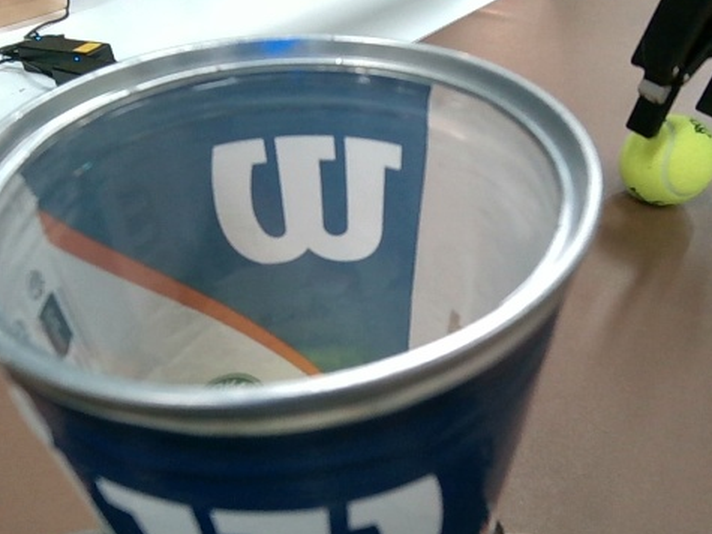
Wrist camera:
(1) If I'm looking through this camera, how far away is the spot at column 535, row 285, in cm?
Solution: about 7.2 cm
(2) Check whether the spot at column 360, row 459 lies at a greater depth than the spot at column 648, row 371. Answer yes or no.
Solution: no
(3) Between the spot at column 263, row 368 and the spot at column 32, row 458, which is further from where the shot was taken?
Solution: the spot at column 32, row 458
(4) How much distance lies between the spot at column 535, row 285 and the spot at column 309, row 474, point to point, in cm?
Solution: about 3.5 cm
